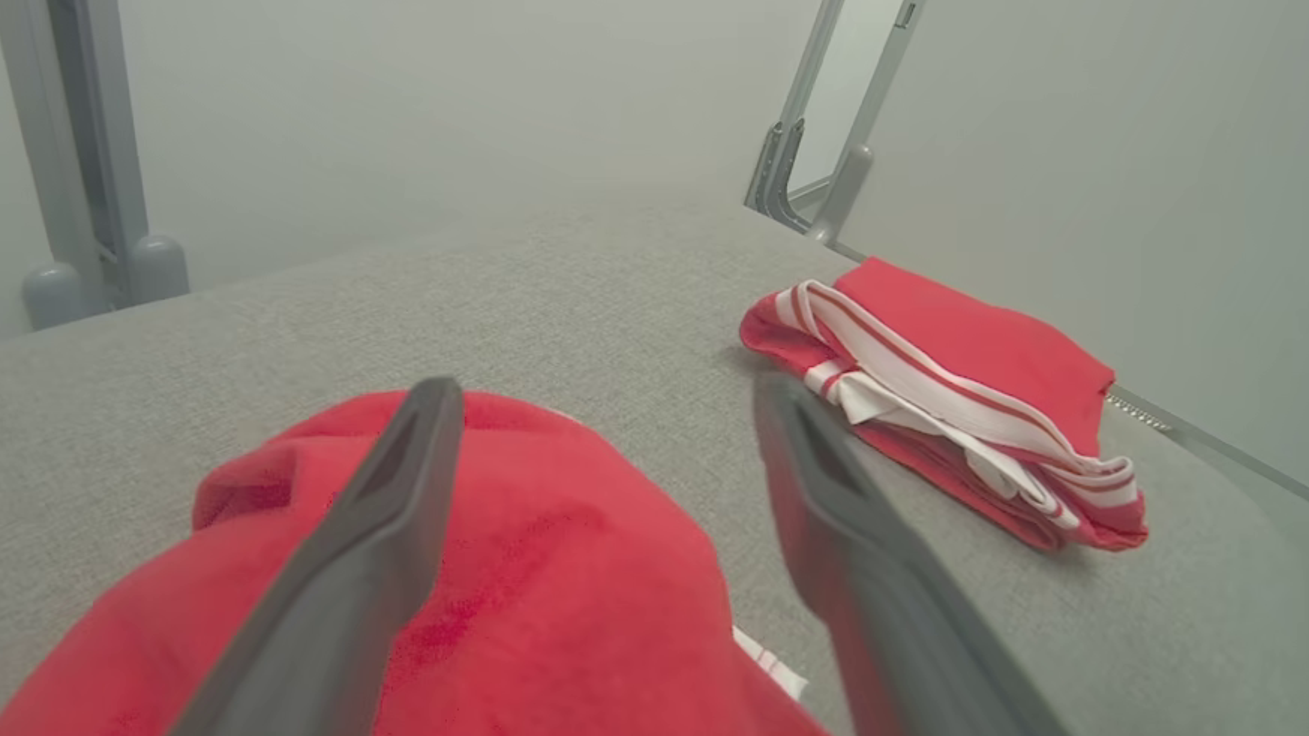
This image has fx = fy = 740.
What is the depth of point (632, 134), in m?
0.97
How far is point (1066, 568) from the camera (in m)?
0.31
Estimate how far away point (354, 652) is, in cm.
6.8
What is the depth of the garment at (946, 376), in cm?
29.5
